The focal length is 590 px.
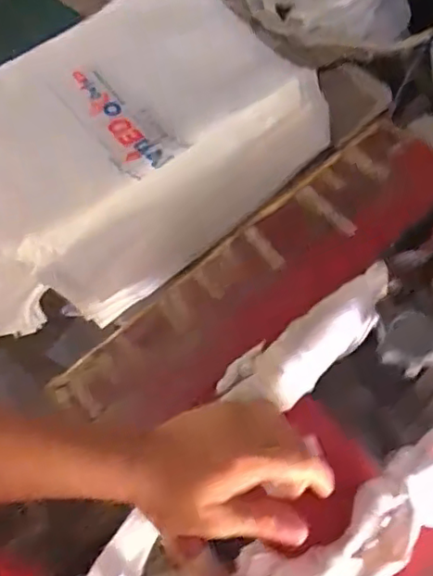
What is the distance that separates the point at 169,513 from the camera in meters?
0.418

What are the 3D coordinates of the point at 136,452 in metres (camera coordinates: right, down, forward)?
(-0.057, 0.118, 0.440)

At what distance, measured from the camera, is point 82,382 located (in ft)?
1.790

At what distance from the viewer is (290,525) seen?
397 mm

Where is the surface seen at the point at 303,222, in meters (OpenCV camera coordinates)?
(0.094, -0.070, 0.629)

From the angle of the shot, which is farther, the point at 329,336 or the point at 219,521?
the point at 329,336

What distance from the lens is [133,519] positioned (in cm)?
54.0

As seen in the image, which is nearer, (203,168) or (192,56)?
(203,168)

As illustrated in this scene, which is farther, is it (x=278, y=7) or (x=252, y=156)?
(x=278, y=7)

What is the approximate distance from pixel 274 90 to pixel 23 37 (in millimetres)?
502

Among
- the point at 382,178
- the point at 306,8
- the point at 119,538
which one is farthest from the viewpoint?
the point at 306,8

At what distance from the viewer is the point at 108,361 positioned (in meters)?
0.555

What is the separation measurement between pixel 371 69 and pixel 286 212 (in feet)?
1.304

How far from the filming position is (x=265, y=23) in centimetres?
98.5

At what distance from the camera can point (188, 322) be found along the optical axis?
57.4 cm

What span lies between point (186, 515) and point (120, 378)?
0.172 meters

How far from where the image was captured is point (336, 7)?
0.886 metres

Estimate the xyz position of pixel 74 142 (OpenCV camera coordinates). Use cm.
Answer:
(-19.3, -19.9, 81.1)

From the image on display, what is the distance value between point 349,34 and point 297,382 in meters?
0.645

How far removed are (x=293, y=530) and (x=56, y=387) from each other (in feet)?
0.827

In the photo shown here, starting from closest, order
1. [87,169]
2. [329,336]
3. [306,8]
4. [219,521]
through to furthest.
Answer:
[219,521] → [329,336] → [87,169] → [306,8]

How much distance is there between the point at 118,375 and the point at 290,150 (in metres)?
0.399

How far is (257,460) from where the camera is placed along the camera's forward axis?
1.331ft
